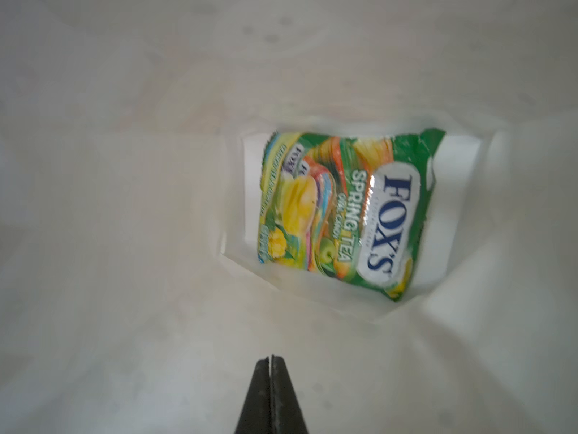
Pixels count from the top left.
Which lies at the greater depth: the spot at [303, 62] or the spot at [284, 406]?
the spot at [303, 62]
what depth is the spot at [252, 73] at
approximately 21.7 centimetres
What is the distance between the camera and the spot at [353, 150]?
approximately 17.1 centimetres
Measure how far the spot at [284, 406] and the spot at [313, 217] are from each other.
approximately 12.8 centimetres
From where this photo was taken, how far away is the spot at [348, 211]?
approximately 16.8 centimetres
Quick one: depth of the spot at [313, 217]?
approximately 18.2 centimetres
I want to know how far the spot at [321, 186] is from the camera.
approximately 17.6 centimetres
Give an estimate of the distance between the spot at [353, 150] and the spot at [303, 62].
approximately 8.5 centimetres
